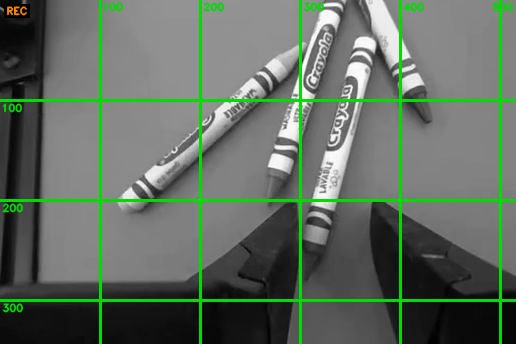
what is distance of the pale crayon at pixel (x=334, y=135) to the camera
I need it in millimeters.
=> 114 millimetres
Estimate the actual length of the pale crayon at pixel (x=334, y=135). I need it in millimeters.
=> 87 millimetres
